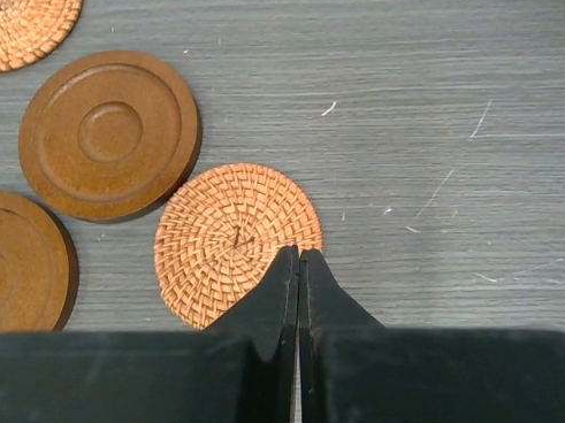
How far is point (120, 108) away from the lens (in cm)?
28.3

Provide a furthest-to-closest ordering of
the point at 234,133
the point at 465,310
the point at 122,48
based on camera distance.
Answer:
the point at 122,48, the point at 234,133, the point at 465,310

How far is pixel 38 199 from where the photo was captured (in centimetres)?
28.2

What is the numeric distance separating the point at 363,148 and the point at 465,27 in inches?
4.21

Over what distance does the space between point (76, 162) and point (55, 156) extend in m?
0.013

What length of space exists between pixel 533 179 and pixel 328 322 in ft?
0.736

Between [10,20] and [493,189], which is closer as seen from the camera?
[493,189]

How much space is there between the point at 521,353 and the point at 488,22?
0.304 m

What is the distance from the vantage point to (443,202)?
258 mm

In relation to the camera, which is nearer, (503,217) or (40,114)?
(503,217)

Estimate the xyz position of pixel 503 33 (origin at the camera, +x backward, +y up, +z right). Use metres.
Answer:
(-0.278, 0.113, 0.141)

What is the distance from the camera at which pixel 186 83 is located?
289 millimetres

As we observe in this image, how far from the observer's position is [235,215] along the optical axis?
10.37 inches

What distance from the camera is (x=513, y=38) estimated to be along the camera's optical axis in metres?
0.276

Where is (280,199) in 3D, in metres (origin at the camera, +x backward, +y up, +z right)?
(-0.262, 0.007, -0.001)

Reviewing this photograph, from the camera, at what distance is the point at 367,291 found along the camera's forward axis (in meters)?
0.252

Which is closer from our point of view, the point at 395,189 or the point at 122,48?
the point at 395,189

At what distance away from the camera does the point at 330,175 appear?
10.56 inches

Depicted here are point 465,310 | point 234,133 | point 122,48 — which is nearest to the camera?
point 465,310

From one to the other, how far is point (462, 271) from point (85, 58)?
263 mm

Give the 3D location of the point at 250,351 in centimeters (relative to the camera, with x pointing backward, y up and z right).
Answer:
(-4.1, -1.3, -0.3)

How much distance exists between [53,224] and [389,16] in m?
0.243

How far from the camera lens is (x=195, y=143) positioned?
0.269 meters
